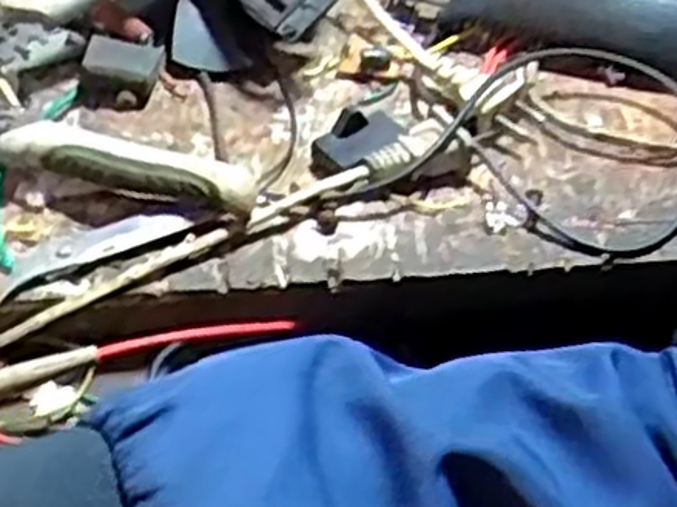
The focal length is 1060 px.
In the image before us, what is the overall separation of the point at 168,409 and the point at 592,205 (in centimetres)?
20.8

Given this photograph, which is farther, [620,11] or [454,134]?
[620,11]

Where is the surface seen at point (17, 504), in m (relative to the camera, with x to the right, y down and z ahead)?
(-0.077, 0.060, 0.252)

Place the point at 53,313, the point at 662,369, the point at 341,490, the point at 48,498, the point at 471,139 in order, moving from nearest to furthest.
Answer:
the point at 48,498
the point at 341,490
the point at 662,369
the point at 53,313
the point at 471,139

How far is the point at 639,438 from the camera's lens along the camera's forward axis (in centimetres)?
30.1

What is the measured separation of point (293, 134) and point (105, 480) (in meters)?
0.210

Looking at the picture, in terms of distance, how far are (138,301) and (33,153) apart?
0.231ft

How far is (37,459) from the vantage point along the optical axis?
0.891 ft

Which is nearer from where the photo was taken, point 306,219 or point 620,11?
point 306,219

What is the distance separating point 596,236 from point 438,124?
0.075 meters

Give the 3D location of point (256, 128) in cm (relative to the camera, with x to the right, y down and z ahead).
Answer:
(-3.4, -5.1, 43.7)

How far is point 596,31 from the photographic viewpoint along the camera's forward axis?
0.451 m

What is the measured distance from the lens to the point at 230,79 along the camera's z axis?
0.458m

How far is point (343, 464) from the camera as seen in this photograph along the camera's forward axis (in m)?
0.286

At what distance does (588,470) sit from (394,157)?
0.517 ft

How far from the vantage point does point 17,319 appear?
0.371 meters

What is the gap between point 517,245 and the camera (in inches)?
15.52

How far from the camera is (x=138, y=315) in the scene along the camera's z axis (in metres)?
0.383

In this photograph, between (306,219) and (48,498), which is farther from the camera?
(306,219)

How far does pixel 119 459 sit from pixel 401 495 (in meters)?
0.076

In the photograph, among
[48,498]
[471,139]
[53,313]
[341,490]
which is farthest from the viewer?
[471,139]

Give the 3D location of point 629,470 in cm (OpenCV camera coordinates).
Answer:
(8.2, 6.1, 29.4)

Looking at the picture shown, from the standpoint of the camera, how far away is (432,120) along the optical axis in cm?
41.6
